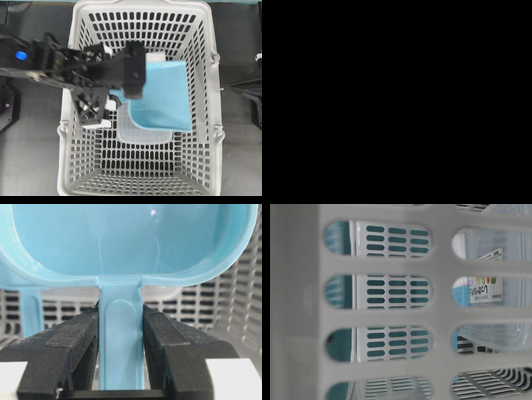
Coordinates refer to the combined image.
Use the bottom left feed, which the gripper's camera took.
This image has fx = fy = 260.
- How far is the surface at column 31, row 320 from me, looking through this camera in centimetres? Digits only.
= 32.6
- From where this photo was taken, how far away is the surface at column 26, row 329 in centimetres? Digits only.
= 32.6
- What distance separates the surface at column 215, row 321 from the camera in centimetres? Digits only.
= 41.6
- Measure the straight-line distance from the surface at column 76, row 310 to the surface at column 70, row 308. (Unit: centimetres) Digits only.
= 1.0
